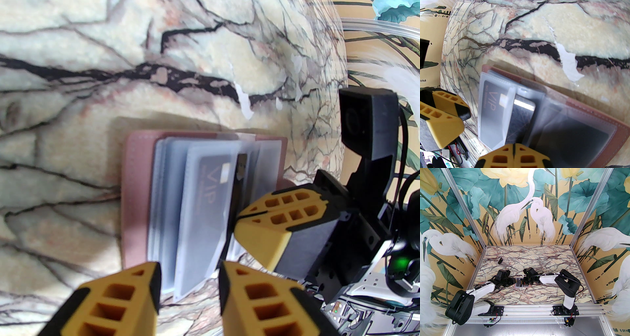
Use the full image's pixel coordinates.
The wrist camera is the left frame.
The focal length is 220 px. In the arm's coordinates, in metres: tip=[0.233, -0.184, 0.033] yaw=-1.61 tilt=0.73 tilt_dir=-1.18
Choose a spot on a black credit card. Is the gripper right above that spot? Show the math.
Black credit card: at (210, 190)
Going straight down, the gripper lands at: (157, 246)
Offset right in the image ≈ 0.030 m
Offset up in the image ≈ 0.025 m
Image right, in the arm's axes = (cos(yaw), sin(yaw)) = (cos(-1.61), sin(-1.61)) = (-0.039, -0.999)
Image up, in the arm's axes = (-sin(yaw), cos(yaw)) = (0.999, -0.039)
Move = offset right · image right + offset up · image up = 0.030 · (-0.039, -0.999) + 0.025 · (0.999, -0.039) = (0.024, -0.031) m
Goal = tip + move = (0.233, -0.184) + (0.024, -0.031) = (0.257, -0.215) m
Distance to move = √(0.024² + (-0.031)²) = 0.039 m
Lined up (within 0.02 m)? 0.039 ≥ 0.02, so no
